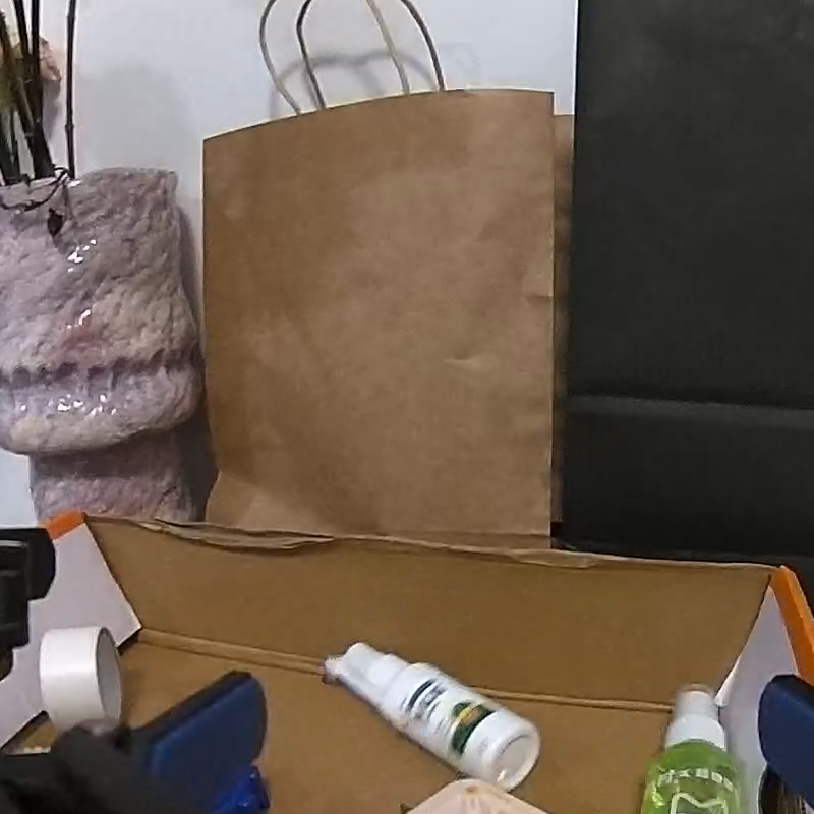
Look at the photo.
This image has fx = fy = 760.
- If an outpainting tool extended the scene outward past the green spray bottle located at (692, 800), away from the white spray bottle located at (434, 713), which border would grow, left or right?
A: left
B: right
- B
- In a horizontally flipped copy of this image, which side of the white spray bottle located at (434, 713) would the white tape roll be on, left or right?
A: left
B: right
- B
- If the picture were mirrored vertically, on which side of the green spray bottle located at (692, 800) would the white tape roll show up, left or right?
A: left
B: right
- A
